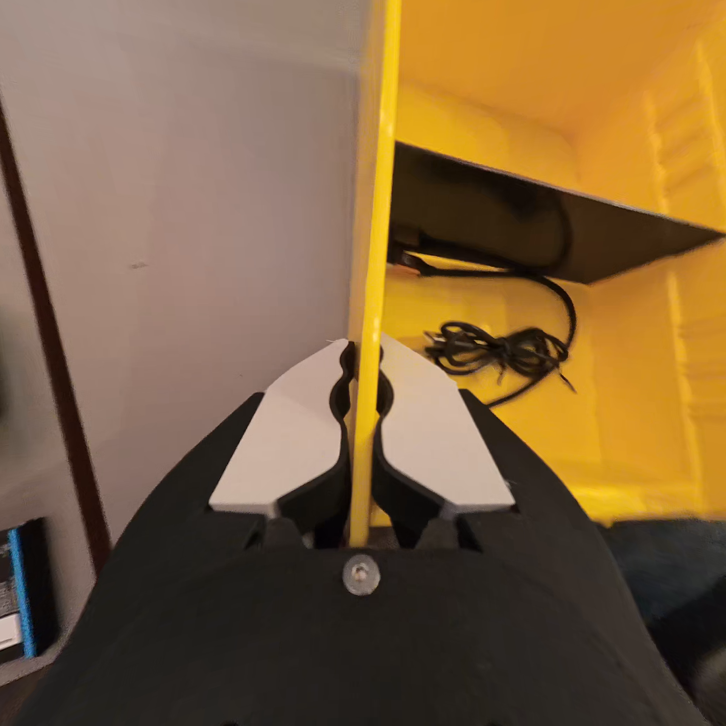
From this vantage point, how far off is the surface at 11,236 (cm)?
16.1 centimetres or so.

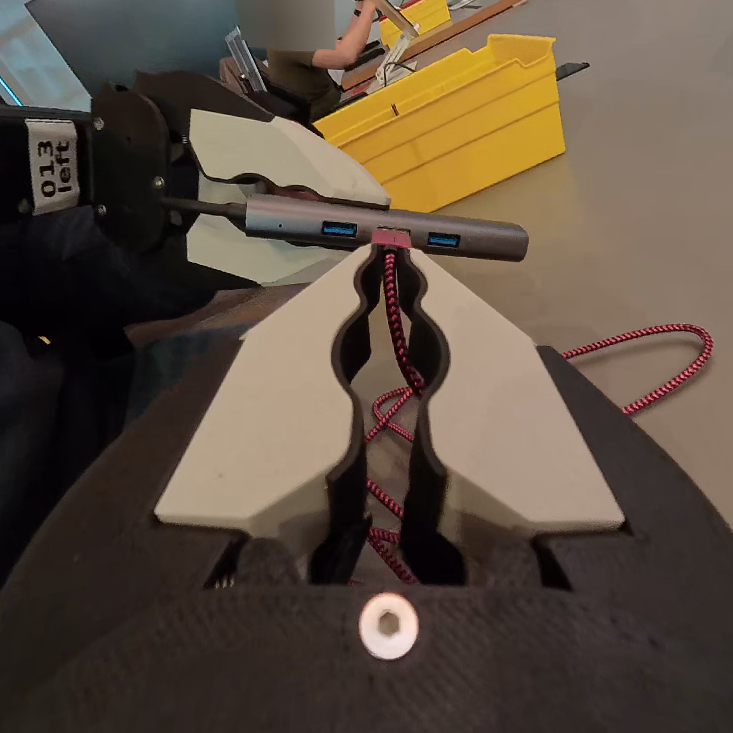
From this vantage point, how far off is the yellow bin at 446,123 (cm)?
40.2 centimetres or so.

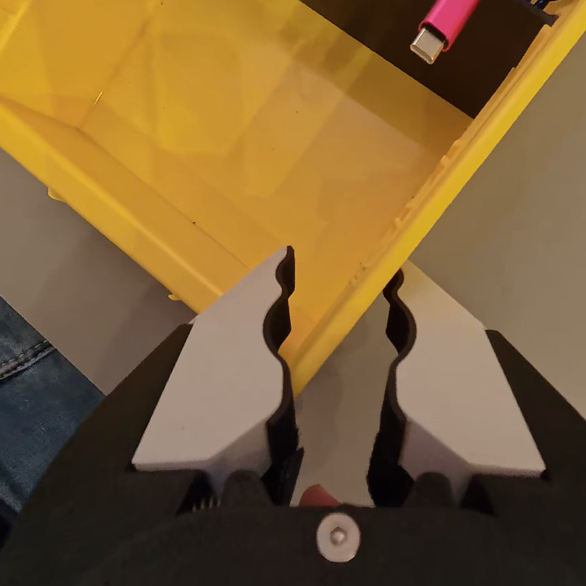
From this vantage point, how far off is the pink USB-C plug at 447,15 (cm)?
10.4 centimetres or so.

